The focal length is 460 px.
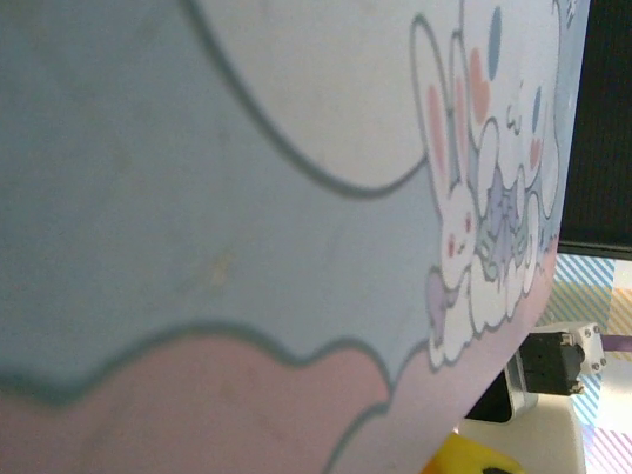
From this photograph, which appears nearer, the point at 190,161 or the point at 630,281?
the point at 190,161

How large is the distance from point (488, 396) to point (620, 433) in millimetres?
516

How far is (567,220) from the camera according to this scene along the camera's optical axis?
39.5 cm

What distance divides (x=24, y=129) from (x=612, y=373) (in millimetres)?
693

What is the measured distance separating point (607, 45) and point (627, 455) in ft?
1.55

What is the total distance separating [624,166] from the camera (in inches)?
15.16

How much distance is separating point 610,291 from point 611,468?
0.709 ft

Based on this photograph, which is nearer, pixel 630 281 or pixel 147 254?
pixel 147 254

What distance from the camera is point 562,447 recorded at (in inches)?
6.86

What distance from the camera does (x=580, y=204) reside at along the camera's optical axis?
39.3 centimetres

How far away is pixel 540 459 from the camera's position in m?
0.18

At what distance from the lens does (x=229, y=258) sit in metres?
0.04

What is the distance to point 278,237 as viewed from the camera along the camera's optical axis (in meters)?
0.04

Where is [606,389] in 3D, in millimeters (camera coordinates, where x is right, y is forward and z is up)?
(363, 575, -191)

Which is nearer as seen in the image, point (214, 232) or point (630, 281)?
point (214, 232)

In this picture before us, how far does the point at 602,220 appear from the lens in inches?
15.06

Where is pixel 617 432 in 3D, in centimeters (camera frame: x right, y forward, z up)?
(37.0, 56.5, -23.9)

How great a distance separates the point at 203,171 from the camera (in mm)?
37

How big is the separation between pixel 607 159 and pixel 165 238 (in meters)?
0.45

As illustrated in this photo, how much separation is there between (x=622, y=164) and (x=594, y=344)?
0.864 ft

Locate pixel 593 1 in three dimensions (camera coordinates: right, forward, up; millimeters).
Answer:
(257, 432, 218)
